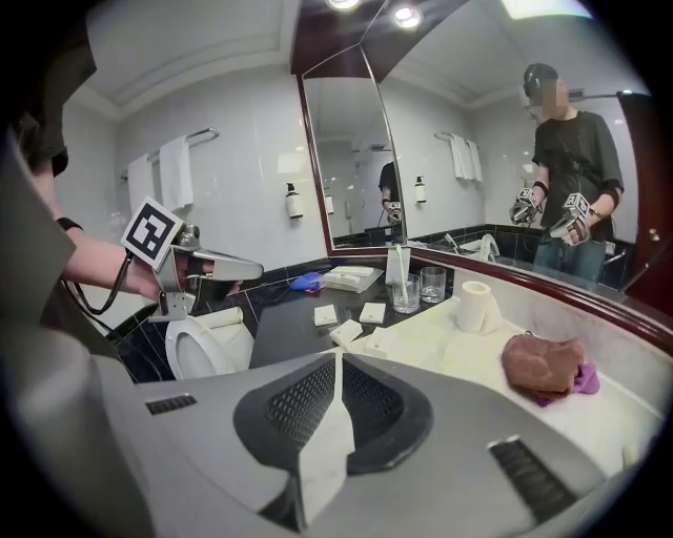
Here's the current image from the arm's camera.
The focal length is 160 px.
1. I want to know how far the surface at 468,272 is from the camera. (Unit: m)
Roughly 0.362 m from the viewpoint.
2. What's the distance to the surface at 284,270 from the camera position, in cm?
About 77.6 cm.
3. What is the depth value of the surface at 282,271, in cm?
The camera is 77.4 cm from the surface at 282,271.
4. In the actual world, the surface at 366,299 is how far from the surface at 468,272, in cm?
Best guess: 32.4 cm.
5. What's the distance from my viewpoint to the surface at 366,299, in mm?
About 530 mm from the camera.
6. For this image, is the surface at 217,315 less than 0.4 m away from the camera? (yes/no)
No
